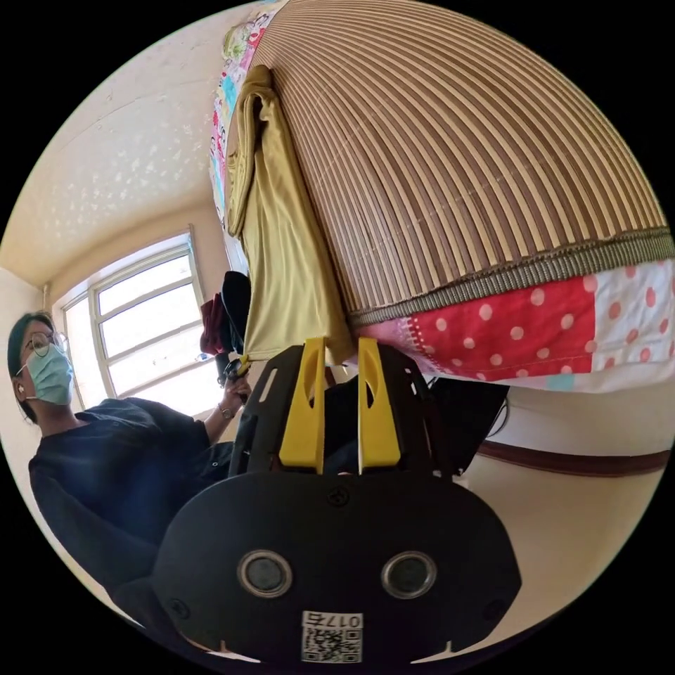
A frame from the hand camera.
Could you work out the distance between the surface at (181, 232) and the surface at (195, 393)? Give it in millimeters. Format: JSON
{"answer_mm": 1610}
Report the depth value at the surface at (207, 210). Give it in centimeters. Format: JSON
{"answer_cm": 145.2}
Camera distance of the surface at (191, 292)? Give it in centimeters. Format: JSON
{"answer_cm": 161.4}
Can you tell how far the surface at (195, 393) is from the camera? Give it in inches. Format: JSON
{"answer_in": 64.7}
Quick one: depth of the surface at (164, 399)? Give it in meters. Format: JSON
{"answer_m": 1.502}
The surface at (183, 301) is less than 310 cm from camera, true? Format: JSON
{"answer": true}
